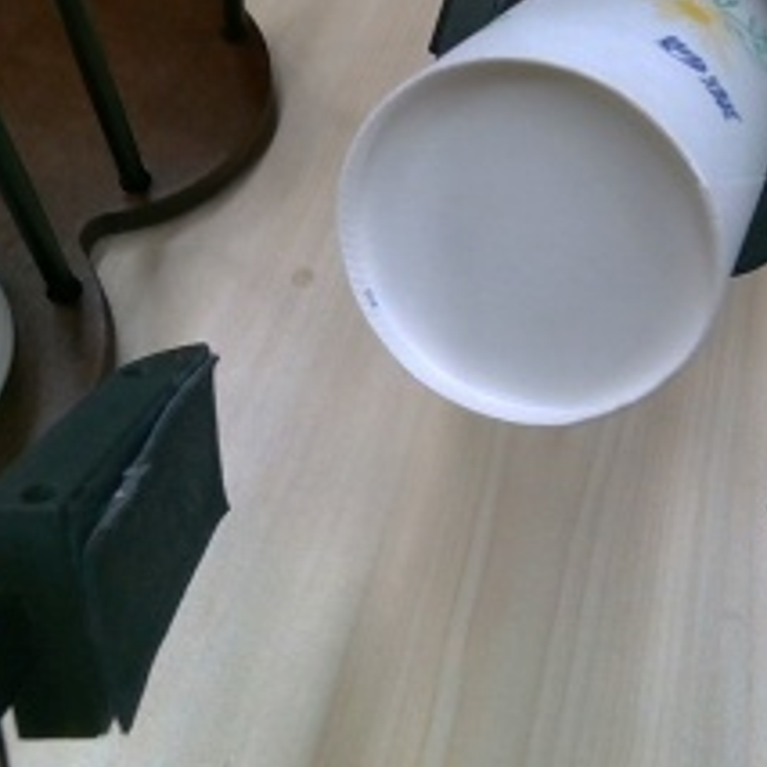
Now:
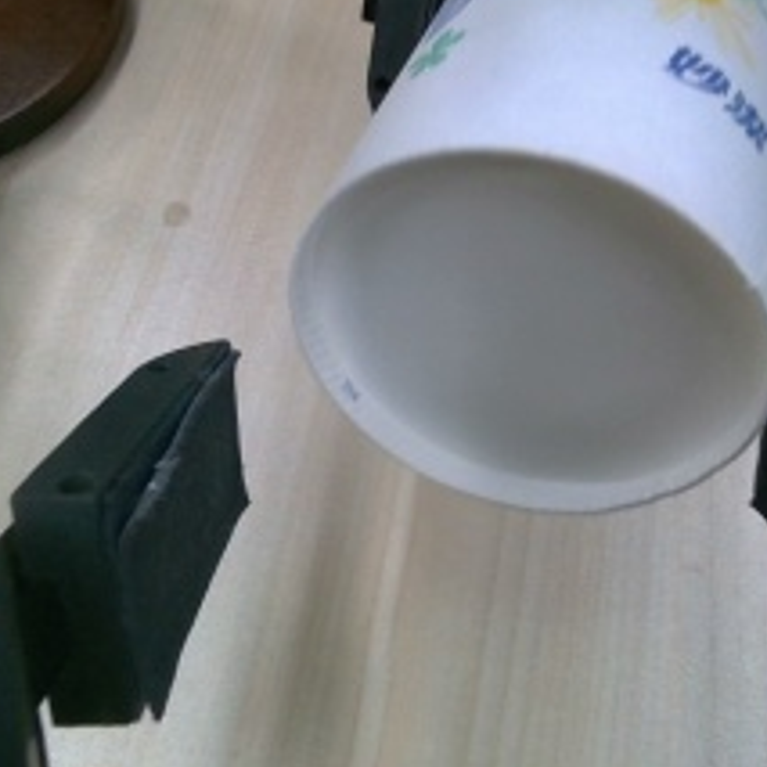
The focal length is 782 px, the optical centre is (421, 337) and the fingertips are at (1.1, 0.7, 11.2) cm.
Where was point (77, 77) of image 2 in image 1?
[231, 163]
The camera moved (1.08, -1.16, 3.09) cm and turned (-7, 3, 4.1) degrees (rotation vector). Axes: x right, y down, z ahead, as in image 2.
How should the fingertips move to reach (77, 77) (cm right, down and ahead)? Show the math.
In image 1: (231, 163)
Lens distortion: small
Without the rotation = (231, 163) rotated by (7, -3, -4.1) degrees = (163, 73)
Disparity in x = 163 − 77 = 86 px
Pixels from centre = 163 − 421 = -258 px
Depth = (focal length × move right − pixels from centre × move ahead) / disparity = (782 × 1.08 − (-258) × 3.09) / 86 = (844.56 − (-797.22)) / 86 = 1641.78 / 86 = 19.1 cm
Right of the camera = (x − centre x) × depth / focal length = (77 − 421) × 19.1 / 782 = -8.4 cm
Down from the camera = (y − centre y) × depth / focal length = (77 − 337) × 19.1 / 782 = -6.4 cm
Offset = (right, down, depth) − fingertips = (-8.4, -6.4, 19.1) − (1.1, 0.7, 11.2) = (-9.5, -7.1, 7.9) cm
Between the fingers? no
